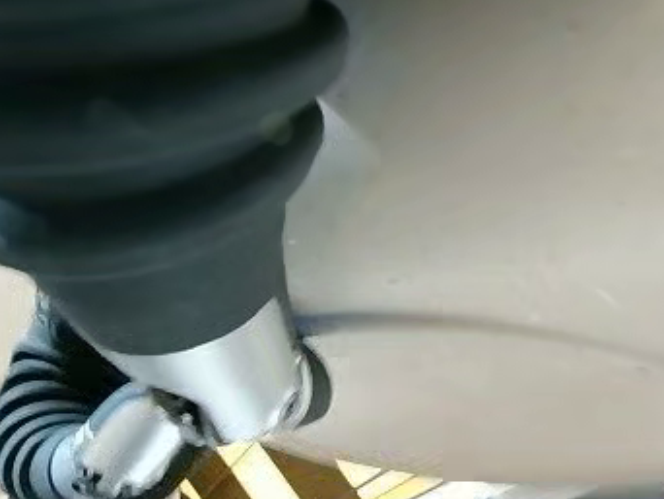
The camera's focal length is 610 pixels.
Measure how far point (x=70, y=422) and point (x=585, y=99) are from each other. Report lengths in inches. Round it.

Best guess: 8 inches.

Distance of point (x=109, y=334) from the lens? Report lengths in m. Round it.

It's roughly 0.13 meters from the lens.

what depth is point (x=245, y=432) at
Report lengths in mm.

167 millimeters or so.

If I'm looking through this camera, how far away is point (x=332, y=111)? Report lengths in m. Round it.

Estimated at 0.14 meters.

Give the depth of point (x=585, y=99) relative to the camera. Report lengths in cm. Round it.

It's 13 centimeters away.

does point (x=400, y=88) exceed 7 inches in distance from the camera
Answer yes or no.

no

